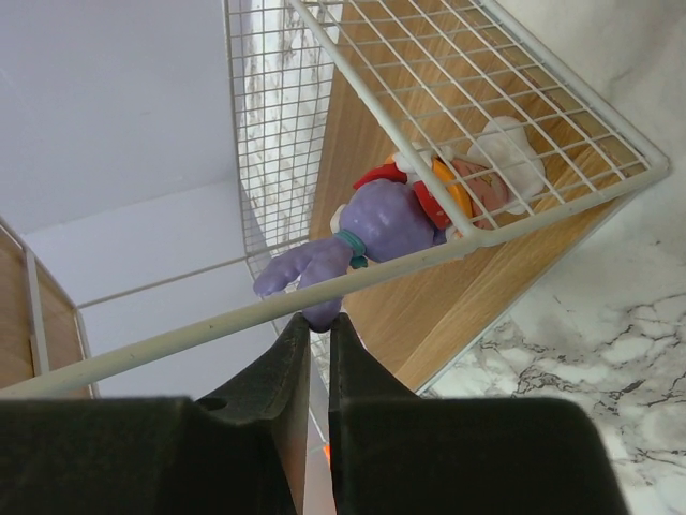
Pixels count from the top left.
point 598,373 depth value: 0.182m
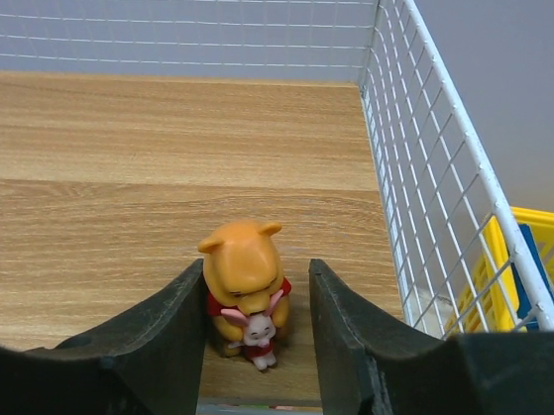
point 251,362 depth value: 0.133m
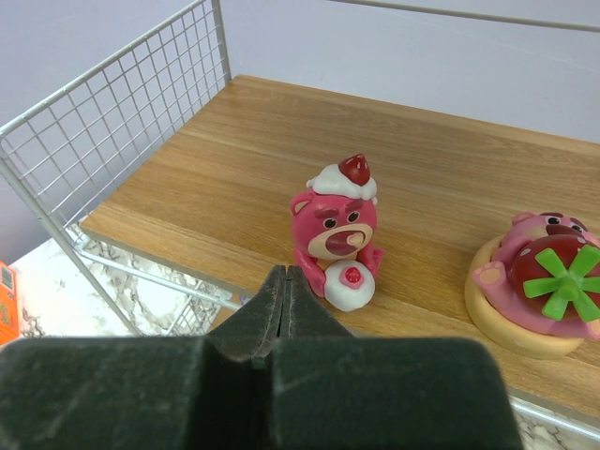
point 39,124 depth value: 0.470m
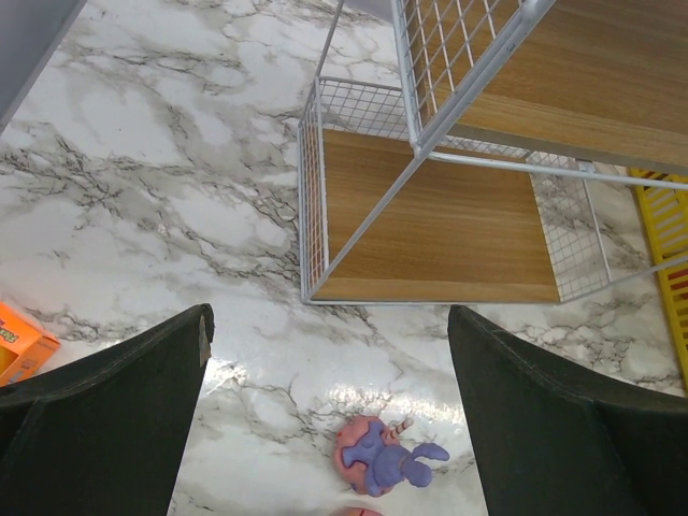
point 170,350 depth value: 0.117m
